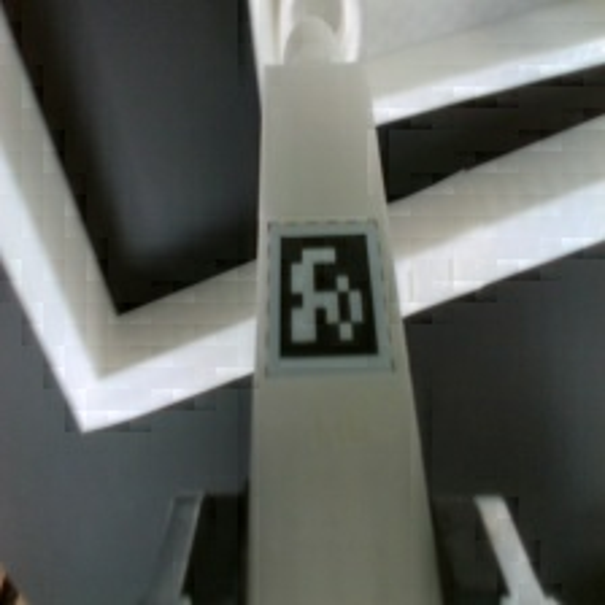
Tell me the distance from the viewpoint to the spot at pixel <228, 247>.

Roughly 240 mm from the viewpoint.

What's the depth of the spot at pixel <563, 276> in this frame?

Close to 256 mm.

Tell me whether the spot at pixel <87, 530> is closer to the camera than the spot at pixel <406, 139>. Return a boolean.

False

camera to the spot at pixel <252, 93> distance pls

Close to 210 mm.

